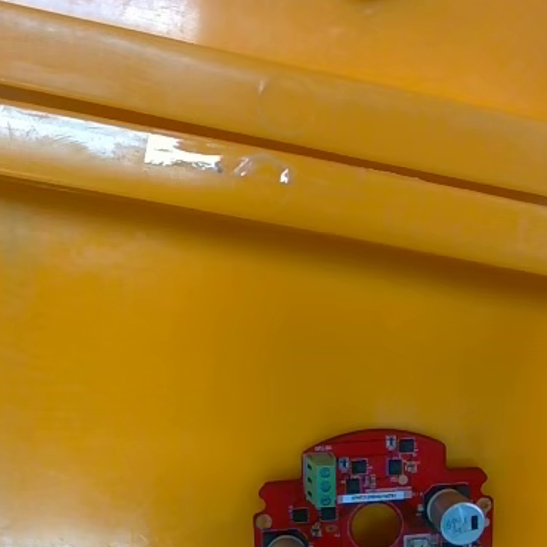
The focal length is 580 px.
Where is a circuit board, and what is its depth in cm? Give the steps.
Position in the image: (373, 538)
Endpoints: (254, 545), (491, 540)
Apparent size = sqrt((491 - 254)^2 + (545 - 540)^2) = 237 px
Real size ≈ 9.1 cm
Depth = focal length * real size / apparent size = 580 * 9.1 / 237 = 22.3 cm
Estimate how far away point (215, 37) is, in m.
0.174
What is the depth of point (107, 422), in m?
0.207
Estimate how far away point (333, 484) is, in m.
0.204
